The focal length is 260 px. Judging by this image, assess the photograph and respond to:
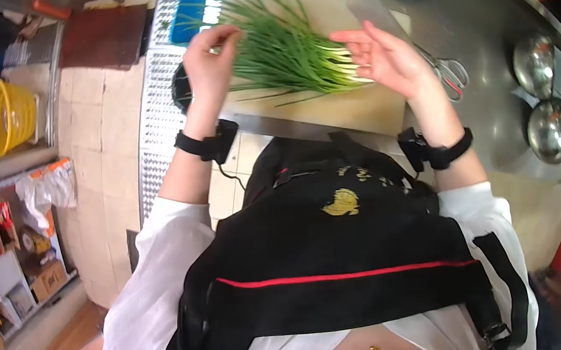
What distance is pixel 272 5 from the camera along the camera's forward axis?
0.447m

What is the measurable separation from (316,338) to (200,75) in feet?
1.026

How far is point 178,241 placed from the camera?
0.284 m

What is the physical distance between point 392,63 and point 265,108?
0.298m

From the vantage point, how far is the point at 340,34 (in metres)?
0.305

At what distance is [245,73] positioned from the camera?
498mm

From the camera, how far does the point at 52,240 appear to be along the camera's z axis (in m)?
1.253

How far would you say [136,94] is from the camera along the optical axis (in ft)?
4.013

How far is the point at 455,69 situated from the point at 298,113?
425 mm

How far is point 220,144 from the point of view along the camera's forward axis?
0.399m

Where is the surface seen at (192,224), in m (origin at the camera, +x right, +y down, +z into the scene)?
(-0.116, 0.068, 0.330)

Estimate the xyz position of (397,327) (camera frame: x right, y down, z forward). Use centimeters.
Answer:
(8.5, 11.1, 14.9)

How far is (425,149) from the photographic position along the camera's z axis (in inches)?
13.04

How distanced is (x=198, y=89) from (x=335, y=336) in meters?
0.314

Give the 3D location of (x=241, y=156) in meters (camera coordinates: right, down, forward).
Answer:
(-0.204, -0.097, 1.347)

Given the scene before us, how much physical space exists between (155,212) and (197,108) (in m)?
0.164

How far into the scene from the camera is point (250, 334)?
15.4 cm
